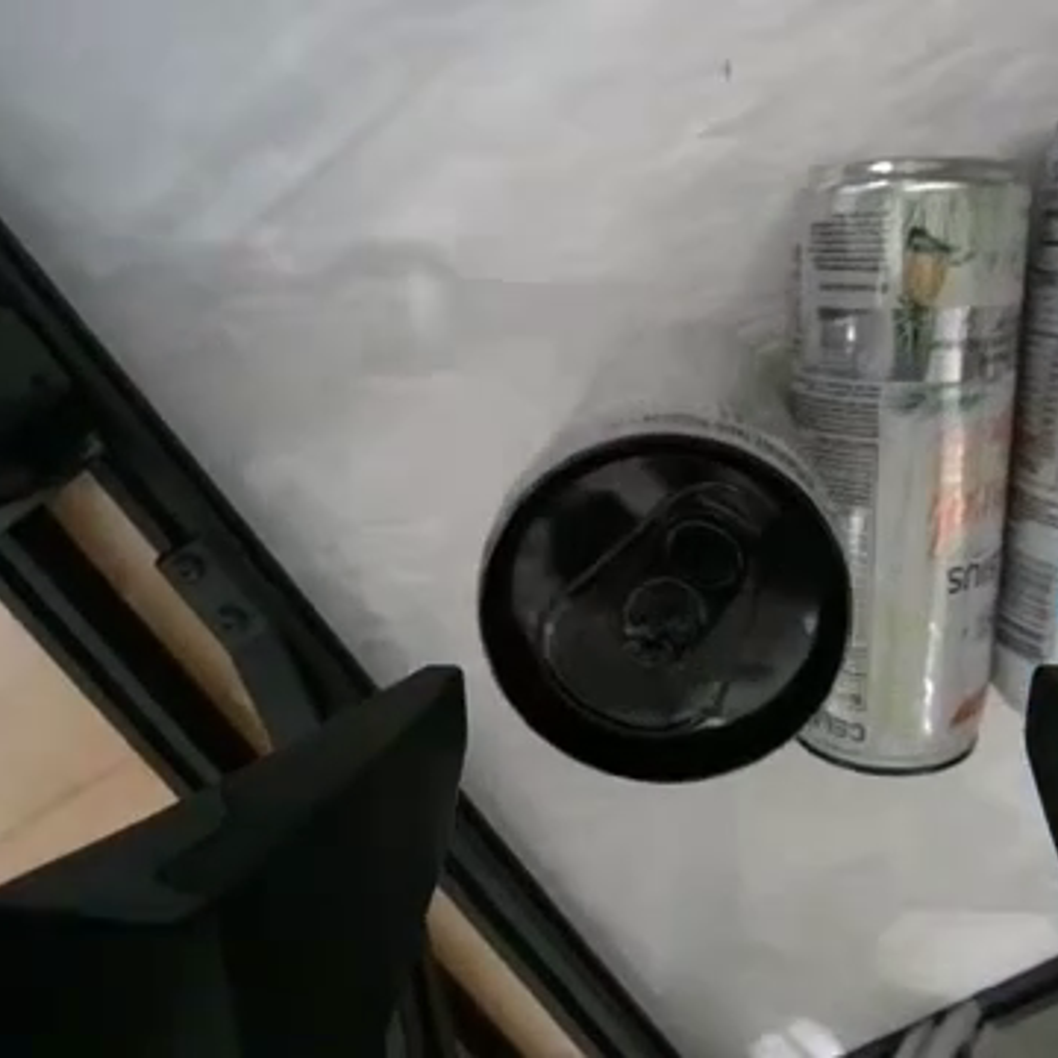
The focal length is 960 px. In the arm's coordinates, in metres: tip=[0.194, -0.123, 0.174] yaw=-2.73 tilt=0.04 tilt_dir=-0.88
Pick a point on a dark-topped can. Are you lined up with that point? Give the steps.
Dark-topped can: at (668, 603)
Where the gripper would land: (726, 613)
Gap right in the image: about -0.008 m
Gap up in the image: about 0.001 m
Image right, in the arm's axes = (cos(yaw), sin(yaw)) = (cos(-2.73), sin(-2.73)) = (-0.916, -0.400)
Image up, in the arm's axes = (-sin(yaw), cos(yaw)) = (0.400, -0.916)
Move = gap right * image right + gap up * image up = -0.008 * (-0.916, -0.400) + 0.001 * (0.400, -0.916) = (0.008, 0.002) m
New position = tip + move = (0.194, -0.123) + (0.008, 0.002) = (0.202, -0.121) m
Length of the move = sqrt(0.008^2 + 0.002^2) = 0.008 m
Lined up (within 0.02 m)? 0.008 < 0.02, so yes
